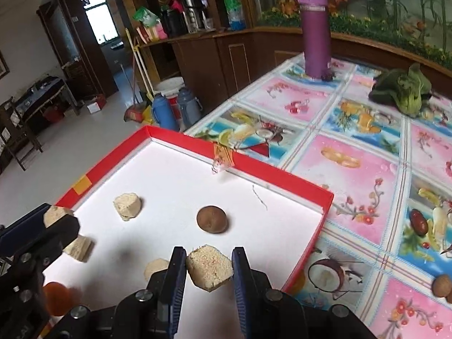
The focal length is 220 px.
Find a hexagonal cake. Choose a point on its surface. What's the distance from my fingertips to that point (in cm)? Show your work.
Where the fingertips would meet: pixel (210, 256), depth ~ 12.9 cm
Hexagonal cake: pixel (209, 266), depth ~ 11.1 cm
Forward = object depth - fingertip depth = 11.1 - 12.9 = -1.8 cm
Right of the fingertips ~ -0.1 cm
Down from the fingertips ~ 0.0 cm
Straight-line distance = sqrt(forward**2 + right**2 + down**2) = sqrt((-1.8)**2 + (-0.1)**2 + 0.0**2) = 1.8 cm
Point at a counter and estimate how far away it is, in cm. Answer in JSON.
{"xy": [373, 168], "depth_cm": 21.1}
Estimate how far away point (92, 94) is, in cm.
309.0
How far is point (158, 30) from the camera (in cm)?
133.2
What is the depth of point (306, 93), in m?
0.351
